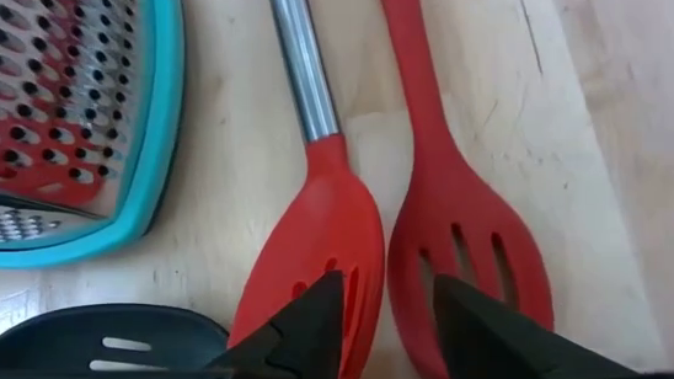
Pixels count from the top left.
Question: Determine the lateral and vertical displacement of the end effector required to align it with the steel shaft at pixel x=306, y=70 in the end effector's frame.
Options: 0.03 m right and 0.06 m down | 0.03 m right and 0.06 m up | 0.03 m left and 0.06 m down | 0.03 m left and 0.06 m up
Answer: 0.03 m left and 0.06 m up

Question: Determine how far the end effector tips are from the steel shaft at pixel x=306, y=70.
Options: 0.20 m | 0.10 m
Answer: 0.10 m

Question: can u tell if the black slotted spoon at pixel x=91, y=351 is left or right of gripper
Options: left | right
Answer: left

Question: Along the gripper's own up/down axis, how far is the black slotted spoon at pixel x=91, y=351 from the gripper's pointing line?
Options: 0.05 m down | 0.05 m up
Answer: 0.05 m down

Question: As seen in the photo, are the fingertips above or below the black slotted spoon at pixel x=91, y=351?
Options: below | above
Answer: above

